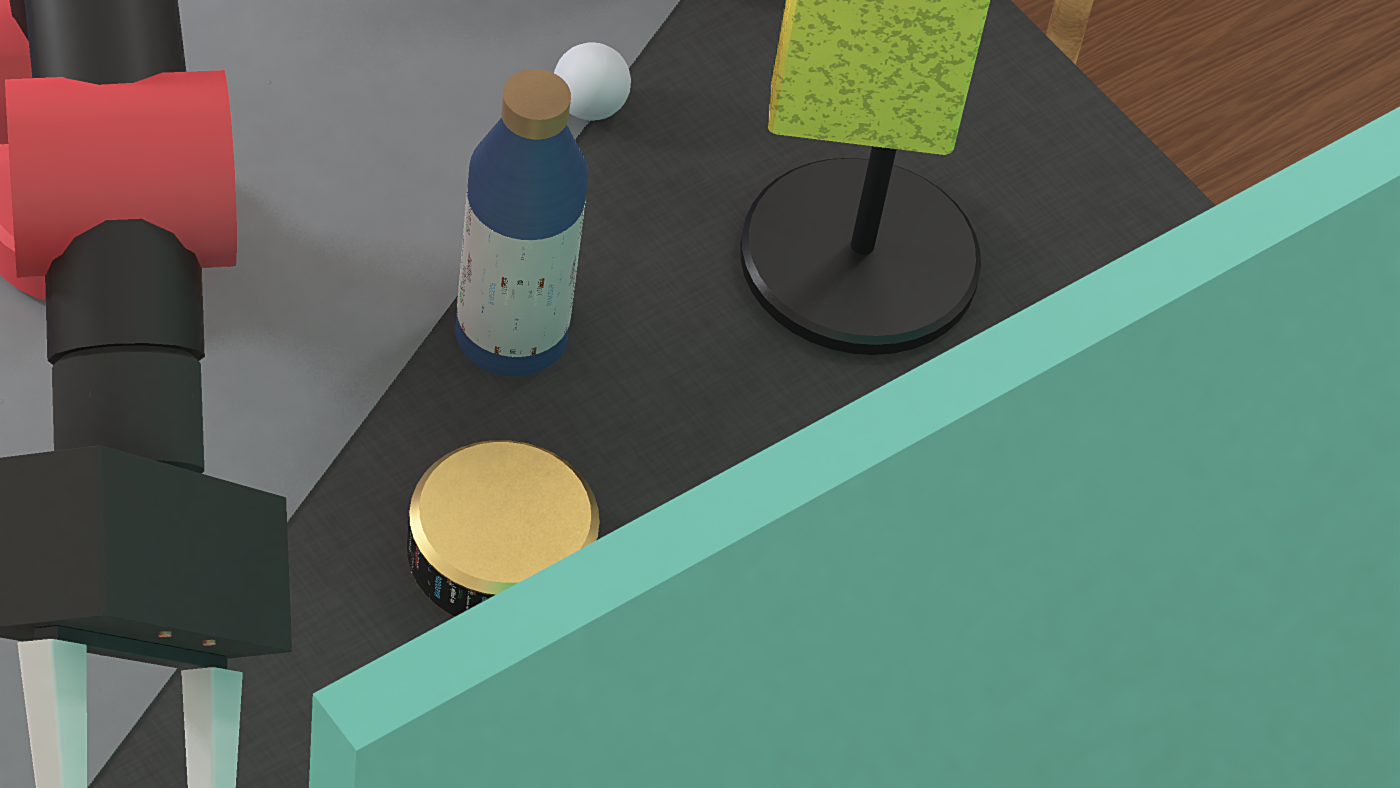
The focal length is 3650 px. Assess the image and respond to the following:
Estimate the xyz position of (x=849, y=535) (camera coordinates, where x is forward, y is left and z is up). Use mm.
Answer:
(1007, -41, -39)

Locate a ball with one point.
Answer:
[594,80]

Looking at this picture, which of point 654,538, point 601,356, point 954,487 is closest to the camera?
point 654,538

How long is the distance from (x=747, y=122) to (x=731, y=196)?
0.050 metres

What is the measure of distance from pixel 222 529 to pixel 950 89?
12.51 inches

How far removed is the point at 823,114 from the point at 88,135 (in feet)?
0.911

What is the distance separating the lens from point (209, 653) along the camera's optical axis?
136.9 centimetres

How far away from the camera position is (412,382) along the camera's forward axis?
1.710m

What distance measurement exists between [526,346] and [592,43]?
184mm

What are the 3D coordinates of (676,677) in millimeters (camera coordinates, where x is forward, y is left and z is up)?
(1003, 6, -78)

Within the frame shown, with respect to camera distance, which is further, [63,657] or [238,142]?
[238,142]

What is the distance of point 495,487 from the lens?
163.5cm

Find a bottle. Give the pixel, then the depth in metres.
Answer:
(522,231), 1.634 metres

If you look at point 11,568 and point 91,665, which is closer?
point 11,568

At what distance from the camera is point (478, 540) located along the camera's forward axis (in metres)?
1.617

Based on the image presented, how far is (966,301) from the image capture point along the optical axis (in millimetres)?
1760

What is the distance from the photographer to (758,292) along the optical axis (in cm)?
175.4

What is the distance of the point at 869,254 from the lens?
1769mm

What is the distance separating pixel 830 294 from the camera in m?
1.751
